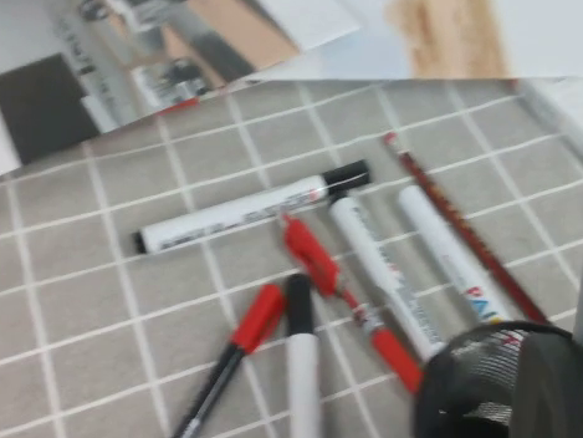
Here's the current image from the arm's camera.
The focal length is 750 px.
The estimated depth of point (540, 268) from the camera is 0.431 m.
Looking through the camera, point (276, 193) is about 0.442 m away.
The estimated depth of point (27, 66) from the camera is 0.489 m.
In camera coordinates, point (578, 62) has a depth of 0.504 m.
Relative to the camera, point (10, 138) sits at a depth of 0.455 m.
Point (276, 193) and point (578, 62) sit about 0.228 m from each other.
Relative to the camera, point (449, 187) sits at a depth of 0.464 m.
